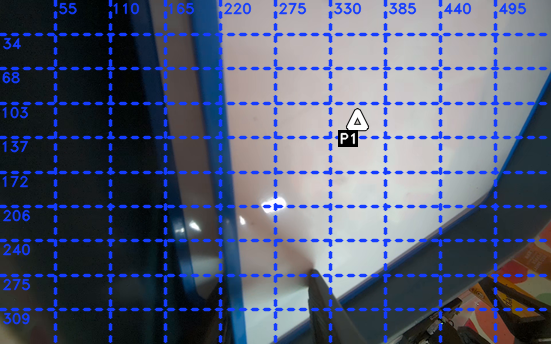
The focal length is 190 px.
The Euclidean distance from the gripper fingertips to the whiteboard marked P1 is 7.8 cm.
